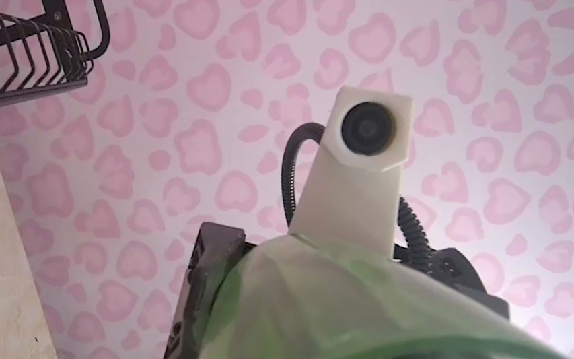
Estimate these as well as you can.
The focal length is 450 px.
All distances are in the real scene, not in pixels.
The point at <17, 191> lies at a distance from the point at <98, 201> of about one hundred forty-two millimetres.
The real-world distance between the point at <472, 79> and the point at <366, 60> is approximately one hundred seventy-one millimetres.
From the camera, the point at <513, 233> is more distant than the point at <98, 201> by one hundred forty-six millimetres.
The point at <366, 60> has a depth from the camera of seven hundred sixty-nine millimetres.
Comparing how far the point at <17, 191> and the point at <472, 79> are from the camera, the nearer is the point at <17, 191>.
In camera coordinates, the point at <166, 318> has a depth of seven hundred seventy-nine millimetres.
